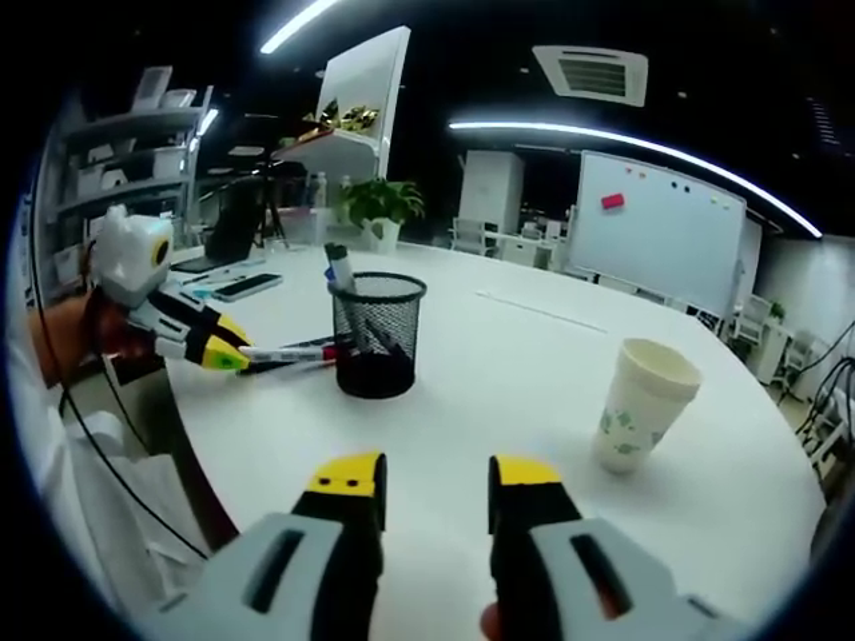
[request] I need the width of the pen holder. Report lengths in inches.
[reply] 2.7
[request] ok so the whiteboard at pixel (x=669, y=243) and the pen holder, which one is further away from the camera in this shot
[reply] whiteboard
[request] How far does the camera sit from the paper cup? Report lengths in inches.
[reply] 5.4
